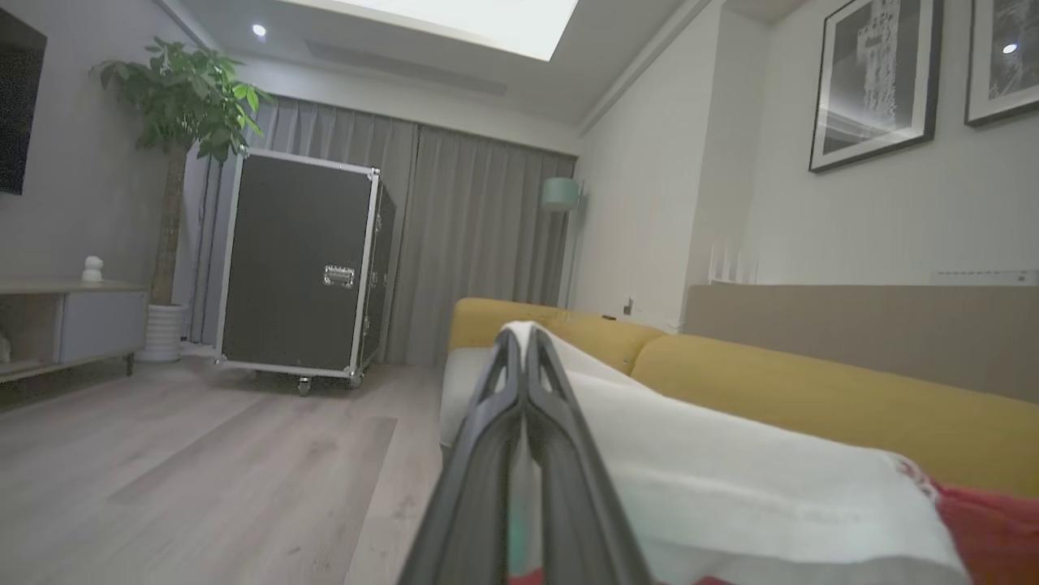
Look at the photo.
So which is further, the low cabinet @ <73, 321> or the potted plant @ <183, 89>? The potted plant.
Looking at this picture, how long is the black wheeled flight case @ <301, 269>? close to 116 cm
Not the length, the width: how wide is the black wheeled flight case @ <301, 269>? I'd put it at 71 cm.
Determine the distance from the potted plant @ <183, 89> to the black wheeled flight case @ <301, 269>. Around 125 cm.
